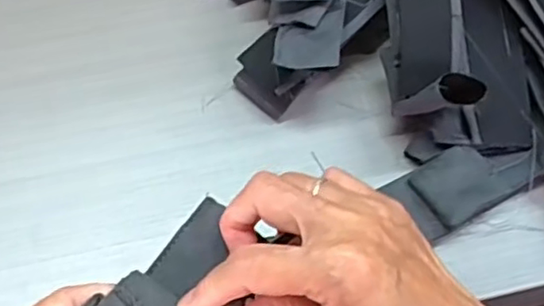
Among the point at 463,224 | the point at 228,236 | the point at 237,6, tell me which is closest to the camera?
the point at 228,236

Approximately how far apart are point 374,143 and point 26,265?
25.0 cm

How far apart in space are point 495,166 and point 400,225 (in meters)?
0.170

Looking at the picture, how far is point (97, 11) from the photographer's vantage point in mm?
516

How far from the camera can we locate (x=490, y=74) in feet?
1.464

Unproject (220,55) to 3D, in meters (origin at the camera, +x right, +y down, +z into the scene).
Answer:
(-0.041, -0.076, 0.484)

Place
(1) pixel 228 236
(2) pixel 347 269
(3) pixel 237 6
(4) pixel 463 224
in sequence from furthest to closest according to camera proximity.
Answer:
(3) pixel 237 6
(4) pixel 463 224
(1) pixel 228 236
(2) pixel 347 269

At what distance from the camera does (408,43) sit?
428 mm

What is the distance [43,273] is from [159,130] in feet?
0.409

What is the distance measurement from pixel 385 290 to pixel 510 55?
262 millimetres

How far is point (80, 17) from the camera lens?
514mm

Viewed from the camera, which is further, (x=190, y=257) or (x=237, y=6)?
(x=237, y=6)

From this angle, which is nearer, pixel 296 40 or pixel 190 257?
pixel 190 257

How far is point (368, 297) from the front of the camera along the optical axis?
0.265 meters

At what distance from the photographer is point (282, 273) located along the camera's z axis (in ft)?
0.880

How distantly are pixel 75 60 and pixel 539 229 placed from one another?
360mm

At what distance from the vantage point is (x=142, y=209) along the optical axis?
1.417 feet

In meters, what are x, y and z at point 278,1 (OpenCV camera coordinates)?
(0.004, -0.106, 0.433)

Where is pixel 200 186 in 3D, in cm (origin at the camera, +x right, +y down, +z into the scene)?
(-5.0, 2.2, 43.8)

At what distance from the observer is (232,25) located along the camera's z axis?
0.495 m

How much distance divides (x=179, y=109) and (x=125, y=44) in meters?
0.080

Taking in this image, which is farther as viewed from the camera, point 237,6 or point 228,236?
point 237,6

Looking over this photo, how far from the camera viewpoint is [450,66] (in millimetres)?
440
